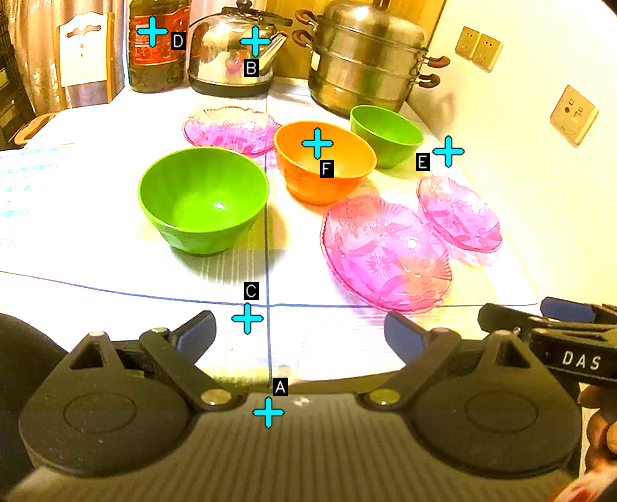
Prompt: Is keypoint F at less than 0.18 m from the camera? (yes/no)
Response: No.

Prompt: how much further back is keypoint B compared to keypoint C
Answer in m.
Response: ~0.239 m.

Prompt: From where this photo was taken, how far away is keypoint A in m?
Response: ~0.054 m.

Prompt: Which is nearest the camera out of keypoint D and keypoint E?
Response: Keypoint D.

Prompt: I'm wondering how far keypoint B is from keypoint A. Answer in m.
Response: ~0.705 m.

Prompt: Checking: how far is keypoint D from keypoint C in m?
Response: ~0.652 m.

